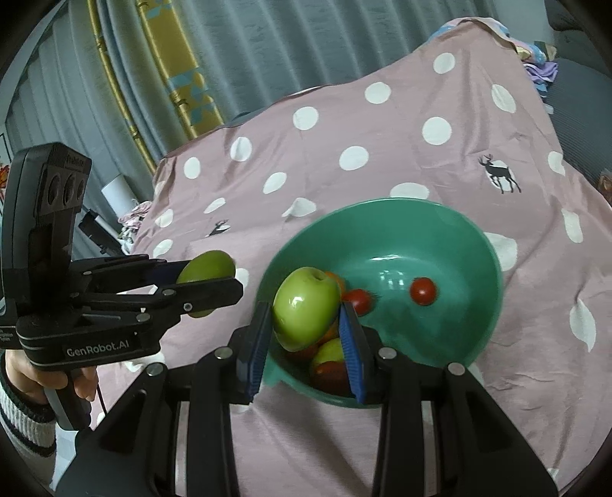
1. Compare the depth of pixel [284, 77] and the green apple @ [306, 307]; which is closer to the camera?
The green apple @ [306, 307]
2. the depth at the teal bowl @ [458, 229]? Use millimeters. No need to be exact.
Approximately 184 mm
3. I want the one farther from the camera, pixel [202, 218] or pixel [331, 228].
Pixel [202, 218]
